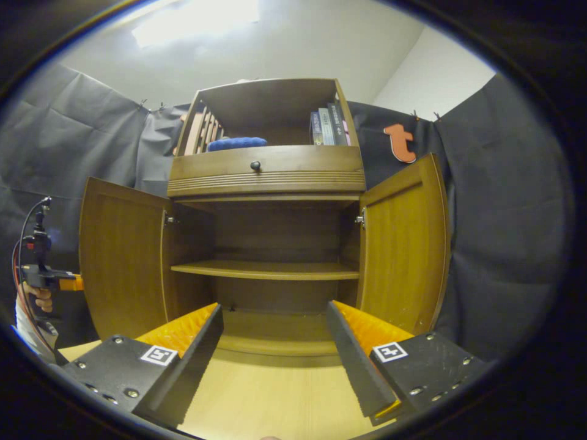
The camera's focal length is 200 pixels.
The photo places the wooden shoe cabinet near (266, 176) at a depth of 48.1 cm.
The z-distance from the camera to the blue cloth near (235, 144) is 52.1 cm.
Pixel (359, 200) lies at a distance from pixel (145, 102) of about 133.9 cm.
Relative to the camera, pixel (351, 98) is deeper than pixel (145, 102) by 134.3 cm.
